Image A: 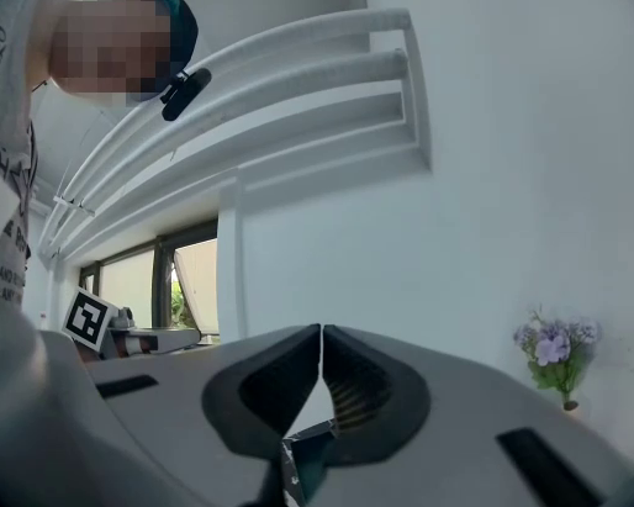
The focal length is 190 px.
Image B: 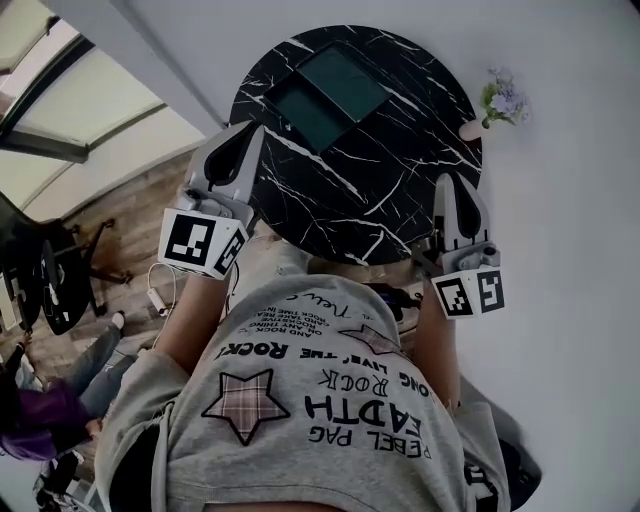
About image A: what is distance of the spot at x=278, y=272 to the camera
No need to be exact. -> 78 cm.
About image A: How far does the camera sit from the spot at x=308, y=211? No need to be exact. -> 80 cm.
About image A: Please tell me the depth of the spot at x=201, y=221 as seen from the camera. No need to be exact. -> 122 cm.
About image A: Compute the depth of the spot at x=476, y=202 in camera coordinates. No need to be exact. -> 46 cm.
